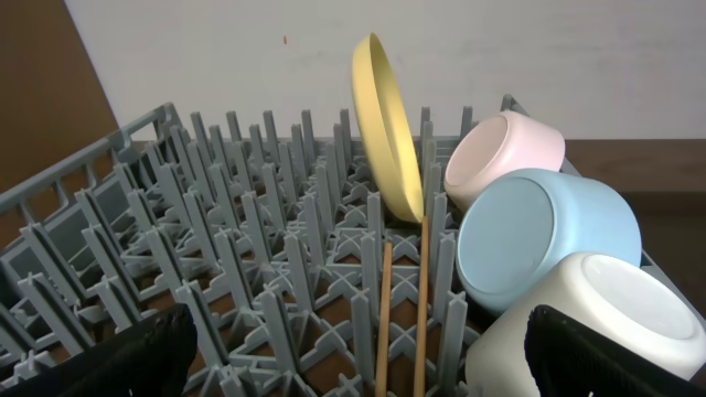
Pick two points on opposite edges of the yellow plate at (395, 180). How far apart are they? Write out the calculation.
Real size ≈ 15.3 cm
Edges: (361, 42), (408, 220)
Size in pixels = √((408 − 361)² + (220 − 42)²) = 184 px
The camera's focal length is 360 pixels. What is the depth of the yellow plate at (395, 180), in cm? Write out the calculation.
Depth = focal length × real size / size in pixels = 360 × 15.3 / 184 = 29.9 cm
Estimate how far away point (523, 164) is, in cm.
29.3
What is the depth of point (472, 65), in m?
0.53
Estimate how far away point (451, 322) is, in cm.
19.9
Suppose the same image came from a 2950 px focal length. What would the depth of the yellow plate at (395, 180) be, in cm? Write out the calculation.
Depth = focal length × real size / size in pixels = 2950 × 15.3 / 184 = 245.3 cm
